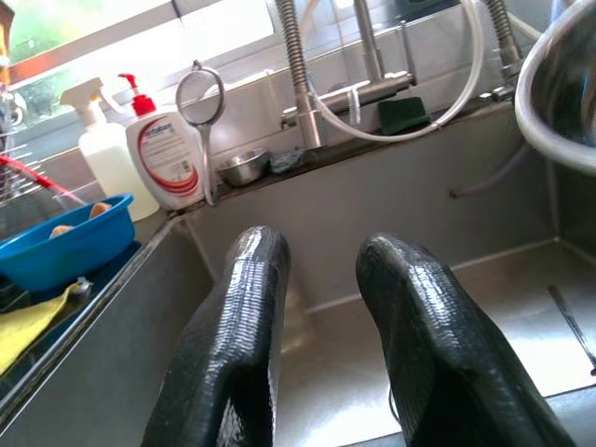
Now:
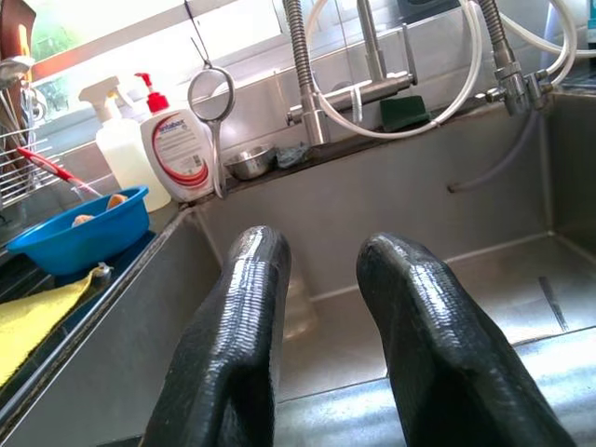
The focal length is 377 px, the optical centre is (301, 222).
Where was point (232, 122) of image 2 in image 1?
[223, 126]
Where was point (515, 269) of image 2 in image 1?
[521, 277]
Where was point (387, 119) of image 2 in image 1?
[386, 122]
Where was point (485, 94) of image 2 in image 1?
[491, 93]
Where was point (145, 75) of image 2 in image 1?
[130, 77]
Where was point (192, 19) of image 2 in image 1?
[180, 17]
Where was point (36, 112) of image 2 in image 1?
[15, 116]
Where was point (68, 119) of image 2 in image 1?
[50, 124]
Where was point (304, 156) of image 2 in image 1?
[300, 161]
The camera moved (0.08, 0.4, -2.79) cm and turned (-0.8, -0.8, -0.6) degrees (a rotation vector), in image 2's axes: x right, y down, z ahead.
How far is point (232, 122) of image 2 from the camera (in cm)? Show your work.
Same point in image 1: (223, 126)
Lens distortion: small
Corrected for the turn = (223, 126) rotated by (0.8, 0.8, 0.6) degrees = (229, 120)
Disparity in x = 229 - 232 = -3 px, too small to triangulate
Estimated depth ~ 56.1 cm
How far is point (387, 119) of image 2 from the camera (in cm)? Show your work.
Same point in image 1: (386, 122)
Lens distortion: small
Corrected for the turn = (386, 122) rotated by (0.8, 0.8, 0.6) degrees = (393, 117)
Disparity in x = 393 - 387 = 6 px, too small to triangulate
Estimated depth ~ 54.4 cm
